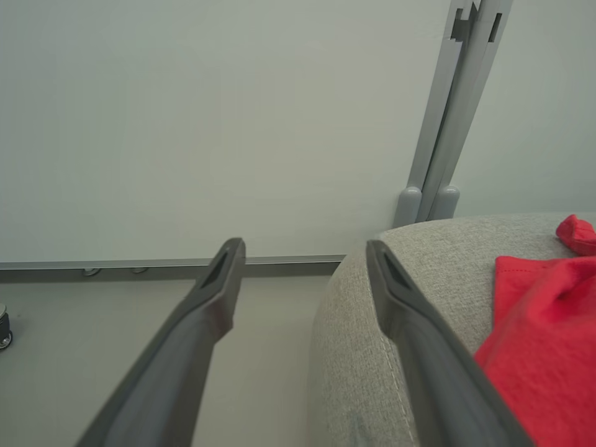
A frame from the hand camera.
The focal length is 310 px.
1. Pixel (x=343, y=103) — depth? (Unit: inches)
17.5 in
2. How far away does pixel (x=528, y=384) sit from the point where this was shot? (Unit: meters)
0.110 m
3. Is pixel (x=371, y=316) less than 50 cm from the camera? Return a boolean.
True
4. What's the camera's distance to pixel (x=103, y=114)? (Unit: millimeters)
430 mm
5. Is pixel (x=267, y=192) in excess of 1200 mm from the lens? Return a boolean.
False
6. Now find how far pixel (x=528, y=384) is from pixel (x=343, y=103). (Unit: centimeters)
41.0 cm
